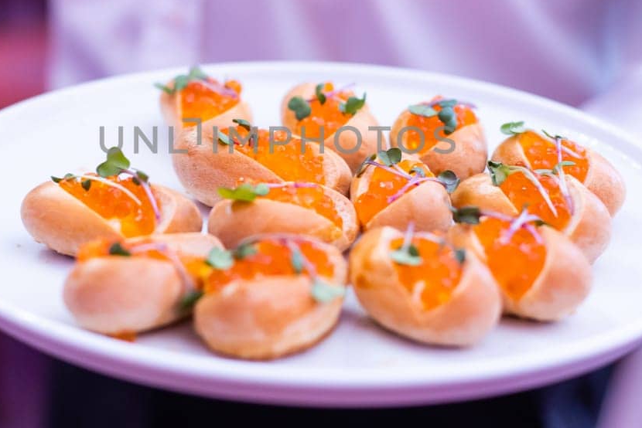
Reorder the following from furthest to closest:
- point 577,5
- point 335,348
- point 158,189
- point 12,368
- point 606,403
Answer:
1. point 12,368
2. point 606,403
3. point 577,5
4. point 158,189
5. point 335,348

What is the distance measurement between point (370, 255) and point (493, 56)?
1.41 ft

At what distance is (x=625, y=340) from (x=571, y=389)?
32 centimetres

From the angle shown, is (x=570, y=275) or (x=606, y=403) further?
(x=606, y=403)

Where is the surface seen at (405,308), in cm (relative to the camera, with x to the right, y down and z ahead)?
(4, 5, 54)

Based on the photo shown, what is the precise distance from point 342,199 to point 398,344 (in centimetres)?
15

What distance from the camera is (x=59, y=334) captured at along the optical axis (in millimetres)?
484

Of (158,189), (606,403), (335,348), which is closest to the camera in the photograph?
(335,348)

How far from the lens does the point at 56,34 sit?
42.6 inches

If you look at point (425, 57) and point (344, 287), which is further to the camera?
point (425, 57)

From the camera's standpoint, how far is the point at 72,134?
0.71m

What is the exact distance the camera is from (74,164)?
27.1 inches

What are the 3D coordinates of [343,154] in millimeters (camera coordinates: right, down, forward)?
(16, -43, 739)

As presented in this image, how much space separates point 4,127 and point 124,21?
0.35 metres

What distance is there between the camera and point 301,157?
70 centimetres

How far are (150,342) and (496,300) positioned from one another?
0.60 feet

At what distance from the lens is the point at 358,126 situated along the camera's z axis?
735 mm

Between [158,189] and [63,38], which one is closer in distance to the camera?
[158,189]

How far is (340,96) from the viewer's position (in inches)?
29.6

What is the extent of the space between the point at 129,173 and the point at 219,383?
0.21 meters

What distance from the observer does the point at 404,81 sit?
31.7 inches

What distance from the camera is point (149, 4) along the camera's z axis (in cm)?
96

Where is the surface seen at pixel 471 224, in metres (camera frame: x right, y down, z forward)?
(0.09, 0.01, 0.63)
